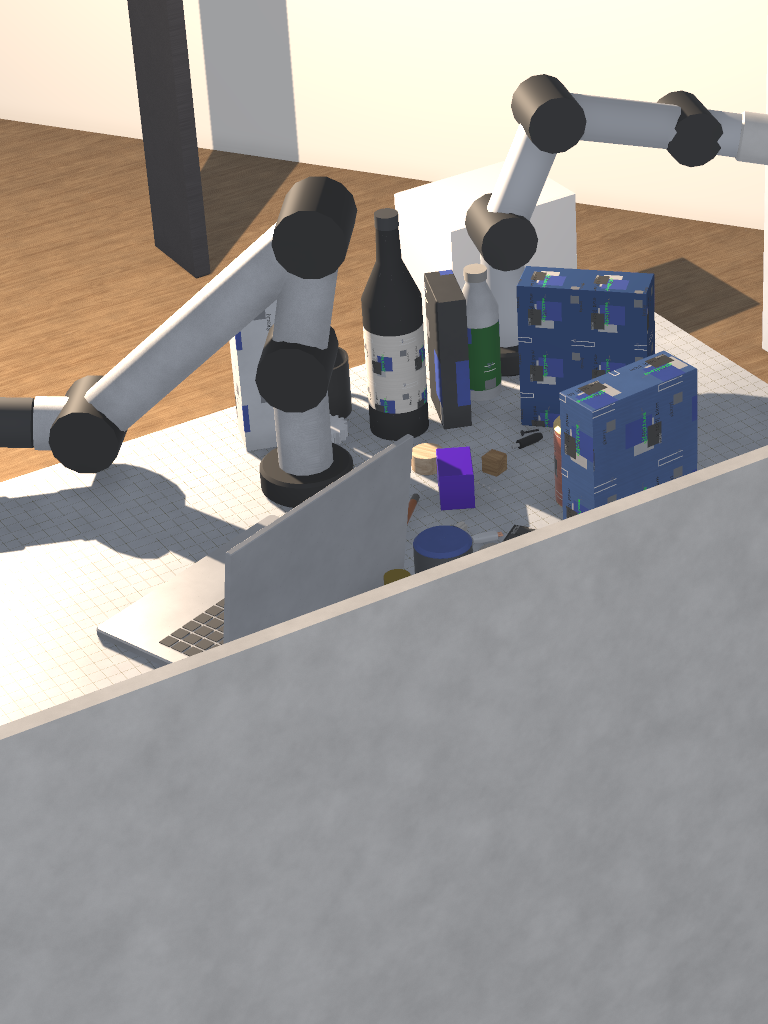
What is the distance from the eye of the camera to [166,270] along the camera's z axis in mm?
5888

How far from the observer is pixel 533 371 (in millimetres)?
3386

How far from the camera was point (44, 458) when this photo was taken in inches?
204.93

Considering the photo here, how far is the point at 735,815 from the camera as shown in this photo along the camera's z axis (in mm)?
2948

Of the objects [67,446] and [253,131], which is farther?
[253,131]

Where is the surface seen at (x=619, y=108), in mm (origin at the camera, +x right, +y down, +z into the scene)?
(304, -521, 3456)

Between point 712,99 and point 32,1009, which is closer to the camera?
point 32,1009

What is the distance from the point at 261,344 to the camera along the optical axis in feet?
10.965

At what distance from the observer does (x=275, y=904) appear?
2649 mm

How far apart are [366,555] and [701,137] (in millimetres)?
839

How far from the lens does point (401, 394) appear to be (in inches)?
133.15

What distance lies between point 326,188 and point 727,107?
110.36 inches

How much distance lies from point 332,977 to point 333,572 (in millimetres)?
497

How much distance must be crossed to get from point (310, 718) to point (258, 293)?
762 millimetres

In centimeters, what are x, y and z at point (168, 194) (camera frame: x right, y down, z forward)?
(-46.9, -69.1, 582.5)

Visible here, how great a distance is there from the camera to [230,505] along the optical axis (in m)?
3.304

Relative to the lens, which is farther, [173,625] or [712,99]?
[712,99]
